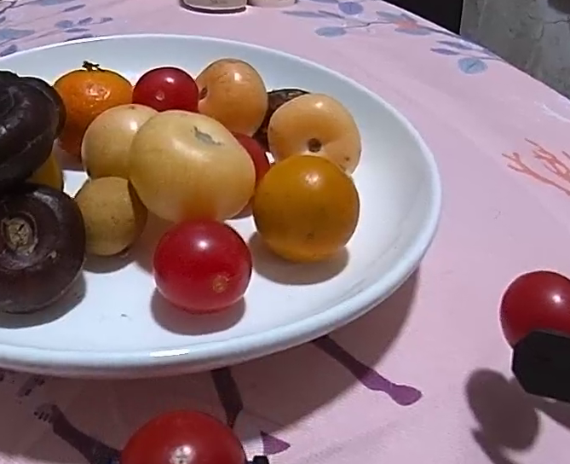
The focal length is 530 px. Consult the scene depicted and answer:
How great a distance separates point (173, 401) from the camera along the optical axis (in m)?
0.15

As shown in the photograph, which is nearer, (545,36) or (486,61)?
(486,61)

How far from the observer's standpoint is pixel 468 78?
43.0cm

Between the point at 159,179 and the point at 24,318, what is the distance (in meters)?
0.06

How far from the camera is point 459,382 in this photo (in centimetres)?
17.2

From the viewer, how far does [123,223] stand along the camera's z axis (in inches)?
6.70

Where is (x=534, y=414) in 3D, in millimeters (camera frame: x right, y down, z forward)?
(92, 59, 165)

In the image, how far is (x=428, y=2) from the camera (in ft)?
5.13

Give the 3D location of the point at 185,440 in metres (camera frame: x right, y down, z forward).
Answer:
(-0.020, 0.043, 0.101)

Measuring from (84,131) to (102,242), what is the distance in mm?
72

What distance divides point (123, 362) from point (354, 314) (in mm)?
62

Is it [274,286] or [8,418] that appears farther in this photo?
[274,286]

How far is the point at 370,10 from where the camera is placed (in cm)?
56.9

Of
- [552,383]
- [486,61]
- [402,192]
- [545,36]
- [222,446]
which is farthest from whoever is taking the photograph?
[545,36]

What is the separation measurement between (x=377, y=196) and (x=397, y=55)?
273 millimetres

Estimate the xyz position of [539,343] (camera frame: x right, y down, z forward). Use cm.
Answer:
(7.1, 2.6, 13.0)

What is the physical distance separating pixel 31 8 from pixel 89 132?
40.9 cm

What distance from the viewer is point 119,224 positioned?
169mm

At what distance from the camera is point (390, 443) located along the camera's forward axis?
0.485 ft

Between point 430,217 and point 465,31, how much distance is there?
1.82m

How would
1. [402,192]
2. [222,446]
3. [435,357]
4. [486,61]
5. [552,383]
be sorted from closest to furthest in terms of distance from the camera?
[222,446], [552,383], [435,357], [402,192], [486,61]

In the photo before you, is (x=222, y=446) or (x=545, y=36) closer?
(x=222, y=446)

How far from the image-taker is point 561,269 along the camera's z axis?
0.24 metres
